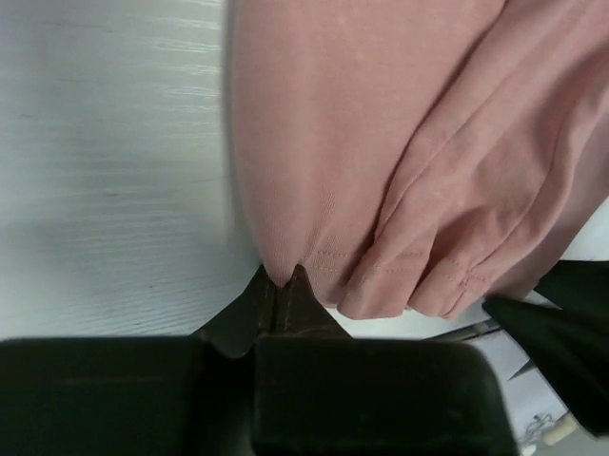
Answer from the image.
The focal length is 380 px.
Question: Length of the straight line joining the pink t-shirt at [381, 142] and the surface at [211, 153]? (in inches) No need to be exact. Leave out the unit. Don't guess: give "missing" if it isn't shown.
Answer: 2

Question: Give the pixel coordinates of the table. Don't guess: give "missing" if it isn't shown.
Answer: [105, 190]

